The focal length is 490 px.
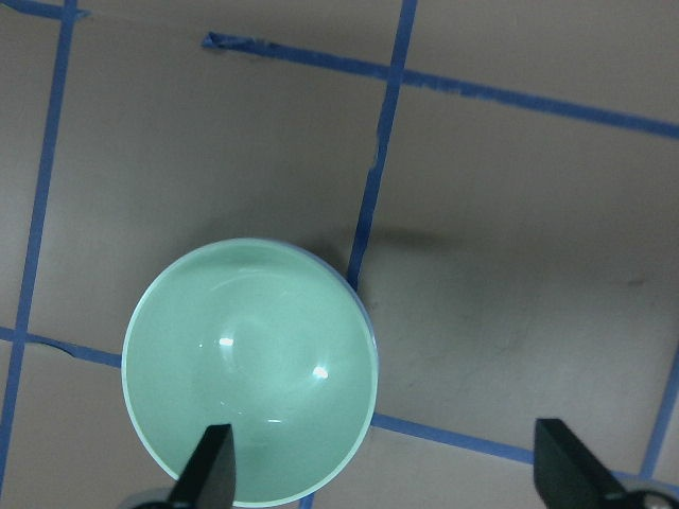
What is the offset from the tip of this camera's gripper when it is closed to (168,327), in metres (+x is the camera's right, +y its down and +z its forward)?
(-0.121, -0.013, 0.147)

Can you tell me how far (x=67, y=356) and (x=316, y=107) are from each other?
0.869 ft

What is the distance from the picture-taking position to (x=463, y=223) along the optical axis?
350mm

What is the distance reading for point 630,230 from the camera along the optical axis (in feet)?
1.127

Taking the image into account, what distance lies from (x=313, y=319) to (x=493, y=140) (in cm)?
17.9

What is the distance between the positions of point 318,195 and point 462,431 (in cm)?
20.1

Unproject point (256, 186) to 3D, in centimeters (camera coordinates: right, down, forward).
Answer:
(-6.2, -5.1, 35.7)

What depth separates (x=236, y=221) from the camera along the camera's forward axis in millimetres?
360

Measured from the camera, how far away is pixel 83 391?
37.4cm

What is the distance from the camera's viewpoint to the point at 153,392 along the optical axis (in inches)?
11.89

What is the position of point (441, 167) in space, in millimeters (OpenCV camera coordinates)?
(70, -63, 349)

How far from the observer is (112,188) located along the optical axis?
363mm

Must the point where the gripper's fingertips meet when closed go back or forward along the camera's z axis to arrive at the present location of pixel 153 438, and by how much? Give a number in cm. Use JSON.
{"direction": "forward", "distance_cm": 13.3}

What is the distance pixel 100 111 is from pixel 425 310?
27.8cm

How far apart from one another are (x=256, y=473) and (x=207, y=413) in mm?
53

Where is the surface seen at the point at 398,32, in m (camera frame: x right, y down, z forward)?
(0.039, -0.157, 0.344)

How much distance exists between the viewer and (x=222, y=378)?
0.346 metres

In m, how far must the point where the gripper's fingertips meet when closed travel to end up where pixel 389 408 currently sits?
0.210

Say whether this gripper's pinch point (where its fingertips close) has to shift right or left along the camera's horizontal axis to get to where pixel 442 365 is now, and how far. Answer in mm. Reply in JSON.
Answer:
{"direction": "right", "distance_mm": 61}

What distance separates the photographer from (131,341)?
11.17 inches

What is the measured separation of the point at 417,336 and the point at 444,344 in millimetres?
20

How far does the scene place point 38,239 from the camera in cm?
36.8
